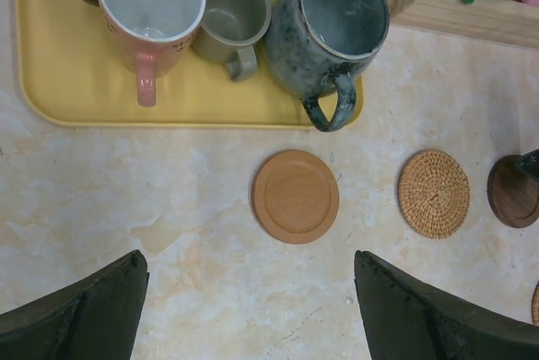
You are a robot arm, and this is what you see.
From the camera's view, which way should the gripper move to get away from the dark grey mug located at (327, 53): left or right? left
To group a napkin with the yellow tray located at (76, 84), which side of the photo, right or left, should it be placed on? left
Relative to the dark grey mug, does the gripper go toward or away from it when sliding slightly right in the camera's view? toward
